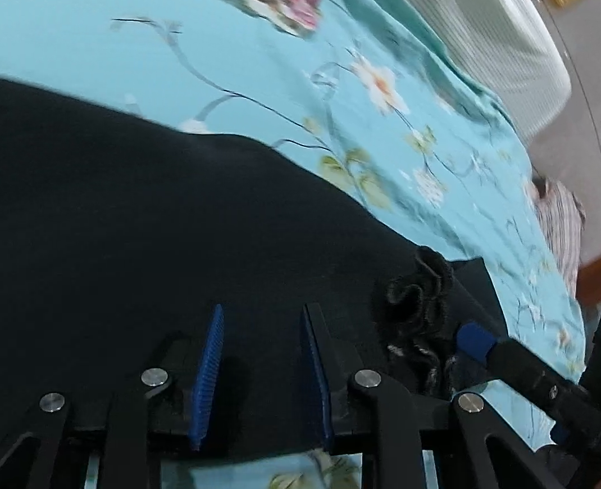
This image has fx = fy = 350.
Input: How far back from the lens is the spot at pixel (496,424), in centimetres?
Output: 6.2 cm
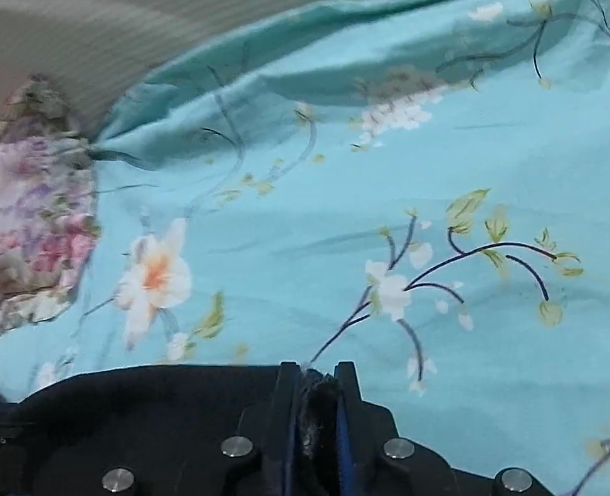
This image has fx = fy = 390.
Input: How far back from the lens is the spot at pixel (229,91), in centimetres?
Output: 30.5 cm
